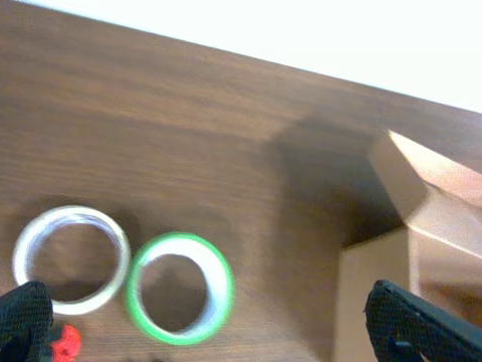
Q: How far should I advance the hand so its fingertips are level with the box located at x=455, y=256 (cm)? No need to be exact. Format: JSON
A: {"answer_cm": 20}
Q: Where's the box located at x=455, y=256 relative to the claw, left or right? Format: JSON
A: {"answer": "right"}
